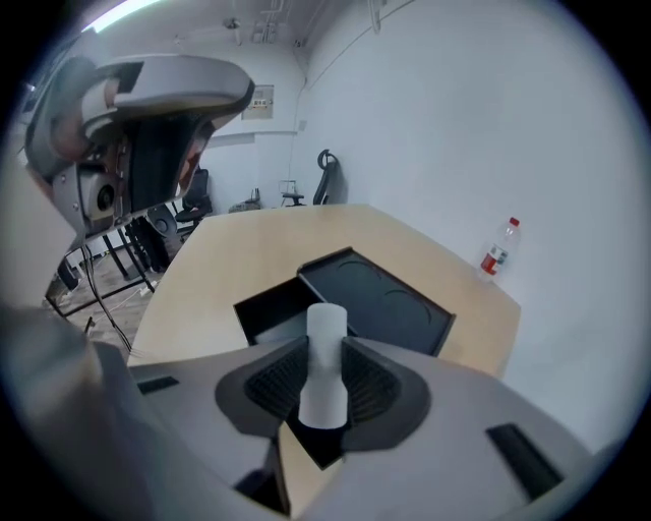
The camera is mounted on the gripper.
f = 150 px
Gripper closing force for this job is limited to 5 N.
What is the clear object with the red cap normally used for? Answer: It is normally used for holding a drink.
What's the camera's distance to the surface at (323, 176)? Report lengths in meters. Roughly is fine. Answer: Around 1.2 m
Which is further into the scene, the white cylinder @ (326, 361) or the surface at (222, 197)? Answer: The surface at (222, 197)
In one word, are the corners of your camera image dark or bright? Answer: Dark
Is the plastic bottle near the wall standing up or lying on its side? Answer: Standing up
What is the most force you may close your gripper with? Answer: 5 N
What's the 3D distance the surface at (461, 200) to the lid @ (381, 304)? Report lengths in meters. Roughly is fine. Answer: Around 0.6 m
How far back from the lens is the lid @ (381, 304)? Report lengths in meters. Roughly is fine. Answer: Around 0.2 m
